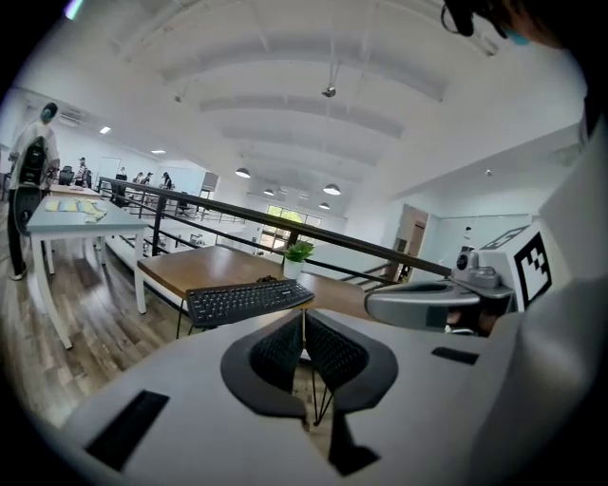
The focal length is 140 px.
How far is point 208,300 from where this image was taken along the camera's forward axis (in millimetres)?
327

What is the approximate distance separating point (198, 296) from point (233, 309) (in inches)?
4.10

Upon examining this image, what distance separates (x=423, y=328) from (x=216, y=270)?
0.662 m

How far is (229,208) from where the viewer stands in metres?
0.986

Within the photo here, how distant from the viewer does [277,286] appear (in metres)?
0.543

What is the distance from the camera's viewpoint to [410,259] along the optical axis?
90.2 cm

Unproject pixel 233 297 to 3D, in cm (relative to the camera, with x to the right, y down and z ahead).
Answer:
(-20.5, 16.8, 38.1)

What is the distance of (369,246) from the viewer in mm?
933

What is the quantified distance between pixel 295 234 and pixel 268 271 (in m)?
0.351

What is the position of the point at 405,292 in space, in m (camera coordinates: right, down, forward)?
(0.089, 0.046, 0.106)

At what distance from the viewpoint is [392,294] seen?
0.355 ft

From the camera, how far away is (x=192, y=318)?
250 mm

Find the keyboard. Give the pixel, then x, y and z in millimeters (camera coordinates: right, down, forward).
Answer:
(247, 300), at (-165, 179, 392)

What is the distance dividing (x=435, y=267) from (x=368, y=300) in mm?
1238

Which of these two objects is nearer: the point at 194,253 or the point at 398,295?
the point at 398,295

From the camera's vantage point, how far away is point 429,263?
88.8 centimetres

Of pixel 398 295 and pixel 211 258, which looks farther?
pixel 211 258
